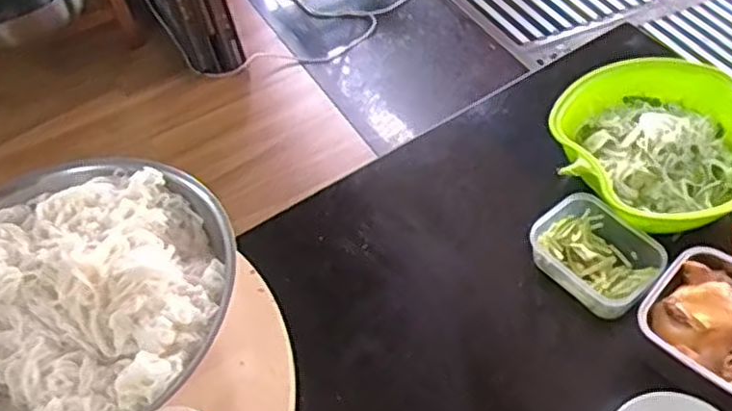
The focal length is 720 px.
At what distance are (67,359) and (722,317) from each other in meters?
0.67

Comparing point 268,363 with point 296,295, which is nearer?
point 268,363

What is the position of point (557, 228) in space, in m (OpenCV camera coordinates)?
(0.239, 0.029, 0.879)

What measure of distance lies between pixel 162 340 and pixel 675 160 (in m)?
0.65

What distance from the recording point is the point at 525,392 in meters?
0.79

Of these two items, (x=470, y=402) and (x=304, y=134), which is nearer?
(x=470, y=402)

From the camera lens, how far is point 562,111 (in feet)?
3.08

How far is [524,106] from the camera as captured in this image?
1.05 meters

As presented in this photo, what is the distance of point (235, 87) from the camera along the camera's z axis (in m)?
2.03

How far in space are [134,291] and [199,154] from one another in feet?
3.80

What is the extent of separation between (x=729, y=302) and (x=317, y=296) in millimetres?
474

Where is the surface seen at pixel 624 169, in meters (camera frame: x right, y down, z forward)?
(0.328, -0.046, 0.888)

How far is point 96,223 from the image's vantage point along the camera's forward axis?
81.6cm

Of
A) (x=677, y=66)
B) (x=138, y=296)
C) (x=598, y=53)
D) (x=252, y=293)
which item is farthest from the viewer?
(x=598, y=53)

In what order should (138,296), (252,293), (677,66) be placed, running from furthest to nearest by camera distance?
(677,66) → (252,293) → (138,296)

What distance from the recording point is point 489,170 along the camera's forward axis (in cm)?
99.5

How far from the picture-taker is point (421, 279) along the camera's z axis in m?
0.90

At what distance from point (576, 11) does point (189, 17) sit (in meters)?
1.17

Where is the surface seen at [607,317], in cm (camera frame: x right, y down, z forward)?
(28.1, 13.0, 81.0)

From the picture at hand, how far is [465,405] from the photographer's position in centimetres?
78.3

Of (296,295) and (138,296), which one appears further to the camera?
(296,295)

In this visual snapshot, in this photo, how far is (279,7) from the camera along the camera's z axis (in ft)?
8.55

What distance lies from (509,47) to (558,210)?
119.0 cm
